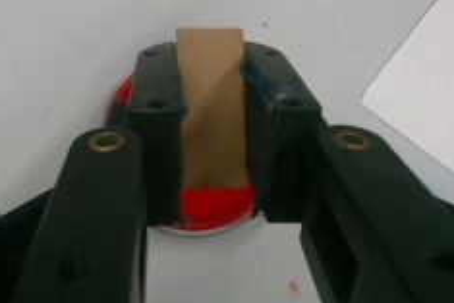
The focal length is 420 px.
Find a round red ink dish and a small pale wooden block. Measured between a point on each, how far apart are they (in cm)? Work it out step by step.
Round red ink dish: pixel (217, 207), depth ≈ 16.6 cm
Small pale wooden block: pixel (209, 47), depth ≈ 10.3 cm
Difference across the image ≈ 5.5 cm
Depth difference = 16.6 − 10.3 = 6.3 cm
Distance = √(difference across the image² + depth difference²) = √(5.5² + 6.3²) = 8.4 cm
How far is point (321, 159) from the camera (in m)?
0.076
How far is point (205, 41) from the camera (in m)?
0.103
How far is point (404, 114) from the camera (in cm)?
18.6
